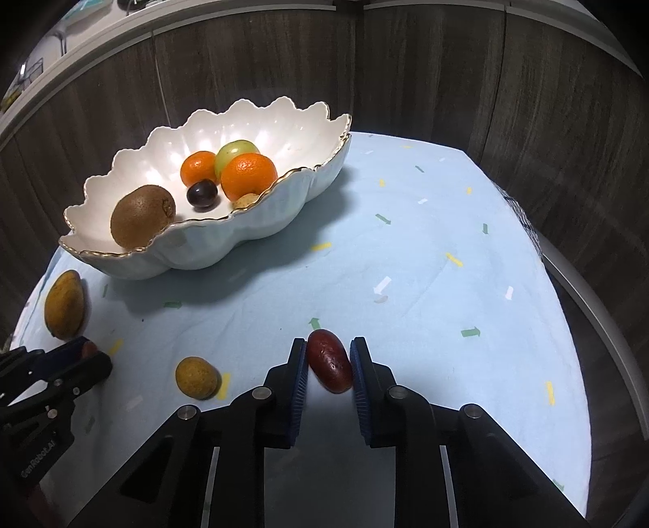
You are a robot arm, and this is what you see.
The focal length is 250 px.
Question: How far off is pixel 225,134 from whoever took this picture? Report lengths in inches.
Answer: About 10.5 in.

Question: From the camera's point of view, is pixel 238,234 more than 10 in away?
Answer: No.

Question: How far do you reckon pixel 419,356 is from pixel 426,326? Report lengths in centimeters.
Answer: About 2.0 cm.

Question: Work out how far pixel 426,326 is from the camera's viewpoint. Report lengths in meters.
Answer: About 0.134 m.

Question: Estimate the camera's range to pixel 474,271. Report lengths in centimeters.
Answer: About 15.7 cm.

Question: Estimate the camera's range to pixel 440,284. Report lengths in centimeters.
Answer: About 15.2 cm.

